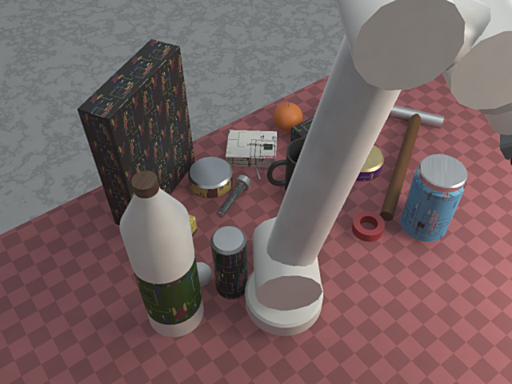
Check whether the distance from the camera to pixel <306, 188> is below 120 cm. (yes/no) yes
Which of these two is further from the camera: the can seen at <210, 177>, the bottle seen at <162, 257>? the can
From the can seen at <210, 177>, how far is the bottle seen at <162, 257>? roughly 36 cm
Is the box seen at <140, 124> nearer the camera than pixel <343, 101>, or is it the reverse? pixel <343, 101>
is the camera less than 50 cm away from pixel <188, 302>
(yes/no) no
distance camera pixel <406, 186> roughly 102 cm
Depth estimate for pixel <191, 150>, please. roughly 104 cm
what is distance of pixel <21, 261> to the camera roughly 91 cm
